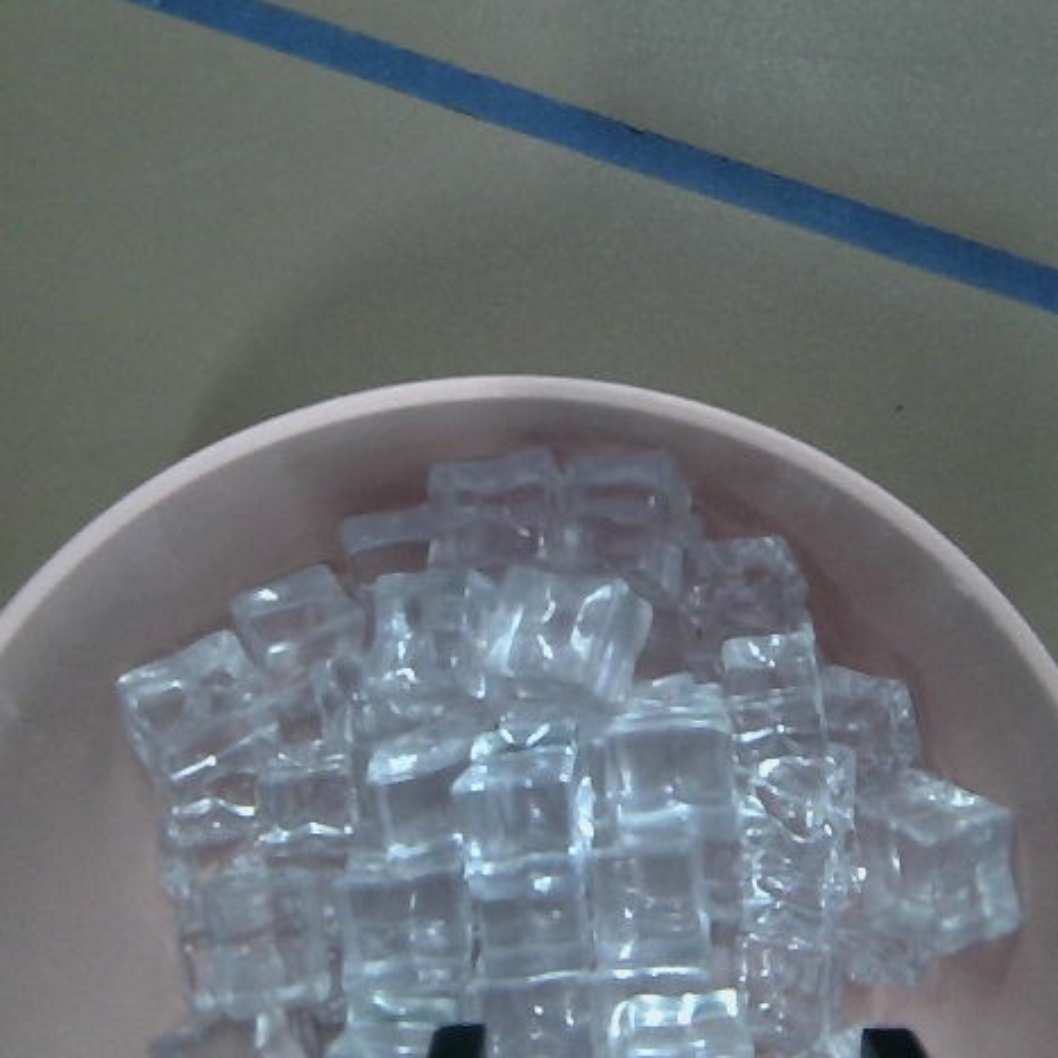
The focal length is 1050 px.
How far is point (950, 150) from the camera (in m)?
0.249
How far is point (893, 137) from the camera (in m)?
0.249
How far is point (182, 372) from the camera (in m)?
0.255
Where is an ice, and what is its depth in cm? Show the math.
Location: (653, 1025)
Opposite edges: (608, 1024), (744, 1024)
Size in the image = 744 - 608 = 136 px
Actual size ≈ 2.7 cm
Depth = focal length × actual size / size in the image = 1050 × 2.7 / 136 = 20.8 cm
